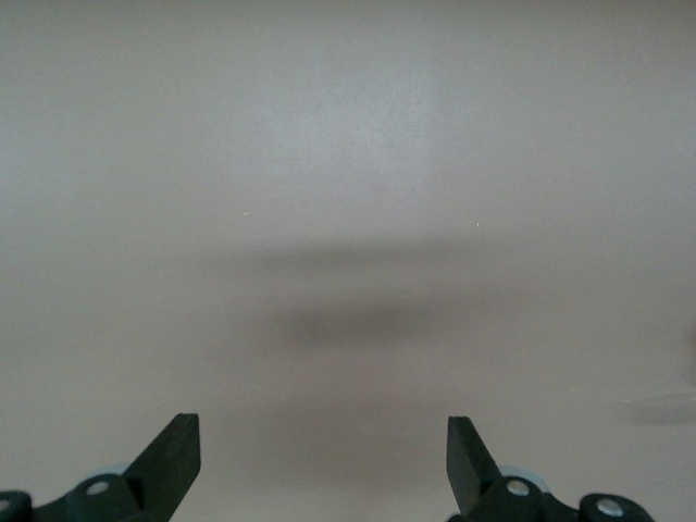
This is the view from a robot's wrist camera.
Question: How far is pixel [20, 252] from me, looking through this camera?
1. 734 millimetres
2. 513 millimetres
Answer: 2.

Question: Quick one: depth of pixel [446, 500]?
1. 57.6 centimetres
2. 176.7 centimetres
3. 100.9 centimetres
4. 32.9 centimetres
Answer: 1.

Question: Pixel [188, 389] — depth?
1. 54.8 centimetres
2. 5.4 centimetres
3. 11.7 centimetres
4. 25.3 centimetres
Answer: 1.

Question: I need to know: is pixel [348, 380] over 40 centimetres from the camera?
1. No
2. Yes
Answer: 2.

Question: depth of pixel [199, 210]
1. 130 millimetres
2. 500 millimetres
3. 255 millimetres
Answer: 2.

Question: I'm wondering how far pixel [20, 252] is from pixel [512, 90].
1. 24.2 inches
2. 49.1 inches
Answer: 1.

